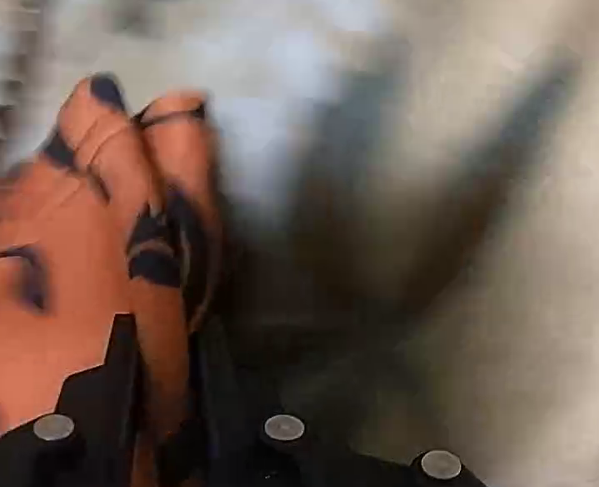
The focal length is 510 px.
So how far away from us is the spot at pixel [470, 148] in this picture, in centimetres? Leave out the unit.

12.8

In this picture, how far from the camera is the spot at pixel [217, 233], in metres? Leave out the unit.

0.139

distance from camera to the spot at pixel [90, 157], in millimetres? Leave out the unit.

149

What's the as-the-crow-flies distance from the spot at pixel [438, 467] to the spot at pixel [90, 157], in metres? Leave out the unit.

0.132

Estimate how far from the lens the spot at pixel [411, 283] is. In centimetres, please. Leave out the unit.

12.9

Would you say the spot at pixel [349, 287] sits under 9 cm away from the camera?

No.

